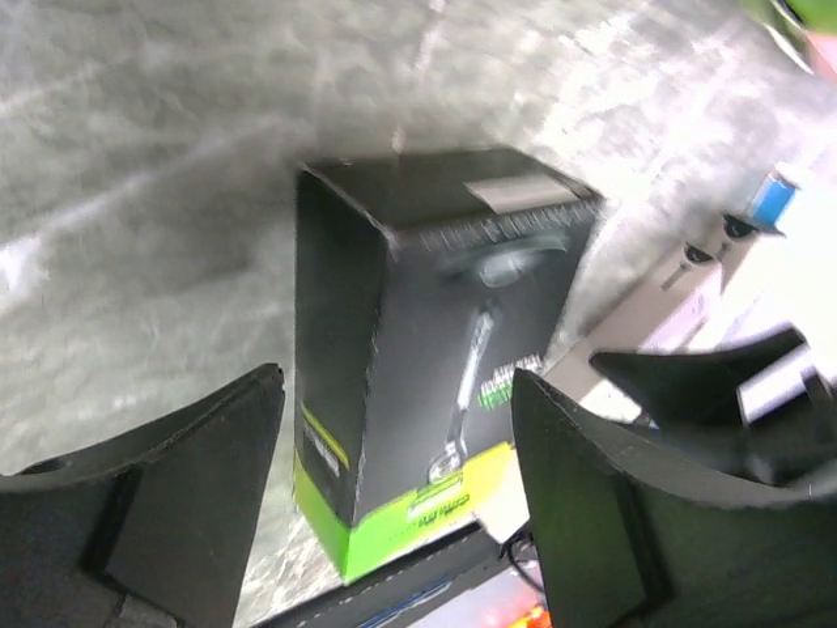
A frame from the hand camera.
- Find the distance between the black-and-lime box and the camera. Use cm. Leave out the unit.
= 15.0
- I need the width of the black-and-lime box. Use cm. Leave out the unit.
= 10.6
